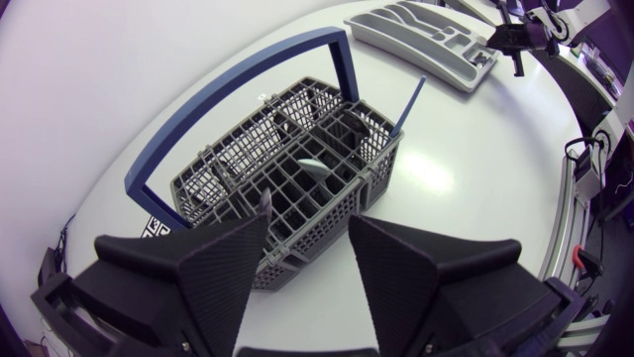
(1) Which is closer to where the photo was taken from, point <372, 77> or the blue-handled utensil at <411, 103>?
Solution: From the camera's viewpoint, the closer of point <372, 77> and the blue-handled utensil at <411, 103> is the blue-handled utensil at <411, 103>.
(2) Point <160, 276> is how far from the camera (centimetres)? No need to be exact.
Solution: The distance from the camera to point <160, 276> is 4 centimetres.
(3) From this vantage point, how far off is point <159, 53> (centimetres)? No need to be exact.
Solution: Measured from the camera, point <159, 53> is 46 centimetres away.
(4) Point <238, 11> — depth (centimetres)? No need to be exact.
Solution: The distance between the lens and point <238, 11> is 55 centimetres.
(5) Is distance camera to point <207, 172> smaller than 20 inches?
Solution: Yes.
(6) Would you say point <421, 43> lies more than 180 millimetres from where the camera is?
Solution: Yes.
